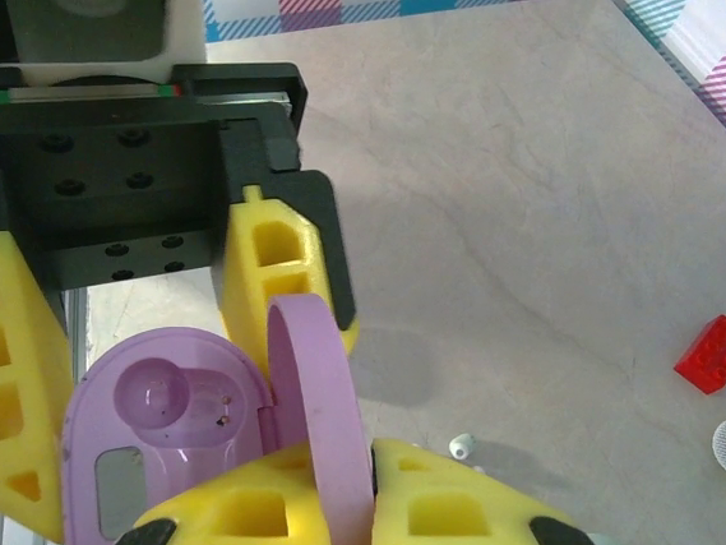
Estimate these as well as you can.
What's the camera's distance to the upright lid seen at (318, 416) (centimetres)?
6.8 centimetres
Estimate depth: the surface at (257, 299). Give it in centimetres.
11.0 centimetres
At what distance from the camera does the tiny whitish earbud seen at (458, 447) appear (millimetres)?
368 millimetres
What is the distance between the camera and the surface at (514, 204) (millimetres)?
514 millimetres
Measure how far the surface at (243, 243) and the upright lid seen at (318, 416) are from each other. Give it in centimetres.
5.4 centimetres
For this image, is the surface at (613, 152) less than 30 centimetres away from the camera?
No
